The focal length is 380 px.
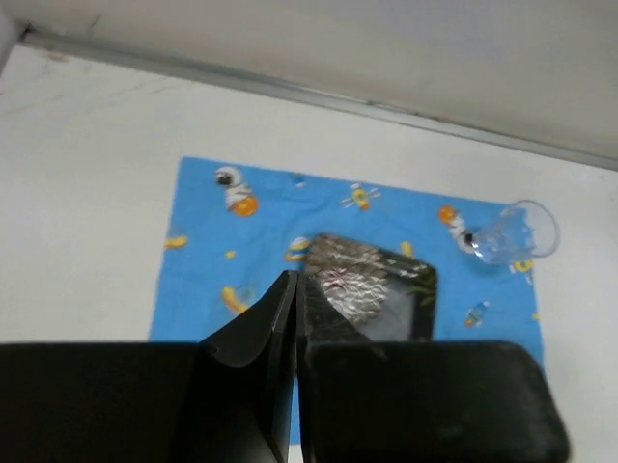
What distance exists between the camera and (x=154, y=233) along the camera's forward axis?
0.49 meters

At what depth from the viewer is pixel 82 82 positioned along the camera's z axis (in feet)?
1.75

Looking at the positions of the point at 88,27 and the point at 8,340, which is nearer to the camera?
the point at 8,340

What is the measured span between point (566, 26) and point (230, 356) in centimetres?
61.1

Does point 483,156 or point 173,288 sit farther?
point 483,156

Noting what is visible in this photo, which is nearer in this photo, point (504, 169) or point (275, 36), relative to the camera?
point (275, 36)

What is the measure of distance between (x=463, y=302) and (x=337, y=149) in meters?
0.30

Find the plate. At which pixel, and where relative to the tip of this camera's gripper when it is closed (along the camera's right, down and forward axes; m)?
[386, 290], offset (0.111, 0.059, 0.380)

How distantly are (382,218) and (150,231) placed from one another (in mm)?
327

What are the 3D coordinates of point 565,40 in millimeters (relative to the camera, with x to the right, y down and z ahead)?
(340, -263, 501)

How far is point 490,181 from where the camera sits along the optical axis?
2.075 feet

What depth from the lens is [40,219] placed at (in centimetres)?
46.7

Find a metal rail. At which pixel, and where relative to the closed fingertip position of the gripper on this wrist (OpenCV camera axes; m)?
(386,107), offset (0.132, -0.234, 0.485)

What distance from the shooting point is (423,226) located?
57.8 cm

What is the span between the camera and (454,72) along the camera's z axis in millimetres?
568

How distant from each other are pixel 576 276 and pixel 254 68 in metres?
0.62

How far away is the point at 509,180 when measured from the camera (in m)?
0.64

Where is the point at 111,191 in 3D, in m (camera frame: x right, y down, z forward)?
(-0.264, -0.060, 0.495)

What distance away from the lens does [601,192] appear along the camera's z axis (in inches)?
26.81
